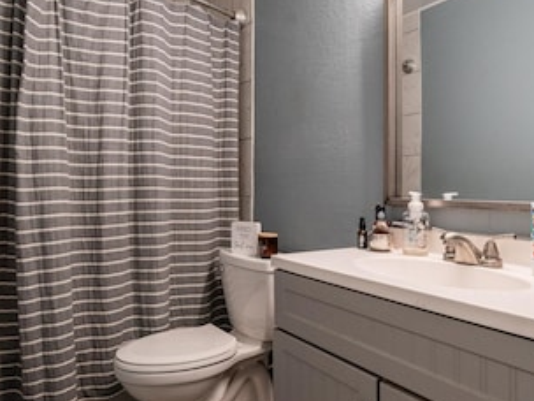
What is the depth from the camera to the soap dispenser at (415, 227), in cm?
124.8
